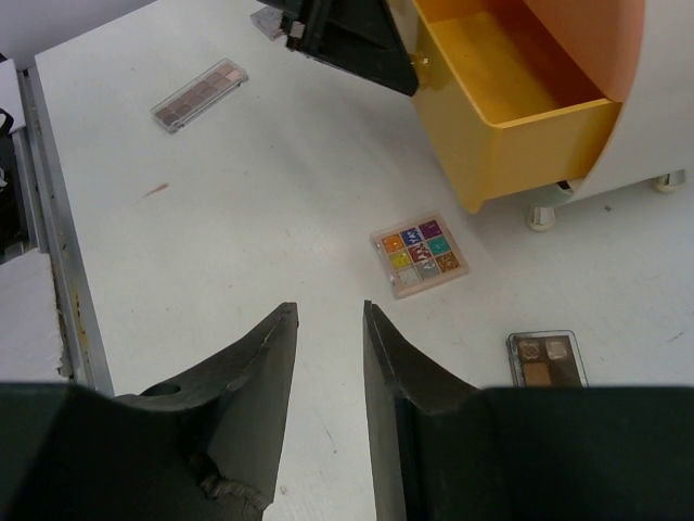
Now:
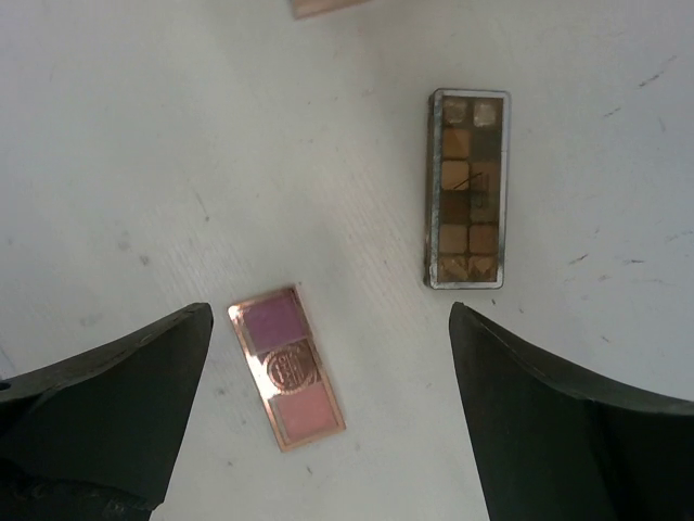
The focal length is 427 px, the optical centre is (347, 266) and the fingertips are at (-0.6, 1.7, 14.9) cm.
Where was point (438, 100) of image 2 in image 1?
[513, 342]
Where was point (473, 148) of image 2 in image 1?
[553, 377]
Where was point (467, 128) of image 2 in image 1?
[544, 362]
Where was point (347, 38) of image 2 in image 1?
[436, 307]
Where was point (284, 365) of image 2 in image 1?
out of view
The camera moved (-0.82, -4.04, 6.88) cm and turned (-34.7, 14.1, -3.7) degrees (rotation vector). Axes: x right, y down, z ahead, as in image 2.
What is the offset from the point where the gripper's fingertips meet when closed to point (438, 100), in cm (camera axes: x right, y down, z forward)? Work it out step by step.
Same point in image 1: (513, 342)
Lens distortion: small
Without the rotation = (513, 342) rotated by (34.7, -14.1, 3.7) degrees = (409, 81)
Disparity in x = 409 - 438 = -29 px
Pixels from centre = 409 - 347 = 62 px
Depth = (focal length * move right - pixels from centre * move ahead) / disparity = (427 * (-0.82) - 62 * 6.88) / (-29) = (-350.14 - 426.56) / (-29) = -776.7 / (-29) = 26.8 cm
Right of the camera = (x - centre x) * depth / focal length = (438 - 347) * 26.8 / 427 = 5.7 cm
Down from the camera = (y - centre y) * depth / focal length = (100 - 266) * 26.8 / 427 = -10.4 cm
Offset = (right, down, depth) - fingertips = (5.7, -10.4, 26.8) - (-0.6, 1.7, 14.9) = (6.3, -12.1, 11.9) cm
If I closed now, would that point be between the fingertips? no
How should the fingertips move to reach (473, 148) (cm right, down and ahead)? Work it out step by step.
Same point in image 1: (553, 377)
Lens distortion: small
Without the rotation = (553, 377) rotated by (34.7, -14.1, 3.7) degrees = (437, 119)
Disparity in x = 437 - 473 = -36 px
Pixels from centre = 437 - 347 = 90 px
Depth = (focal length * move right - pixels from centre * move ahead) / disparity = (427 * (-0.82) - 90 * 6.88) / (-36) = (-350.14 - 619.2) / (-36) = -969.34 / (-36) = 26.9 cm
Right of the camera = (x - centre x) * depth / focal length = (473 - 347) * 26.9 / 427 = 7.9 cm
Down from the camera = (y - centre y) * depth / focal length = (148 - 266) * 26.9 / 427 = -7.4 cm
Offset = (right, down, depth) - fingertips = (7.9, -7.4, 26.9) - (-0.6, 1.7, 14.9) = (8.5, -9.1, 12.0) cm
If I closed now, would that point be between the fingertips? no
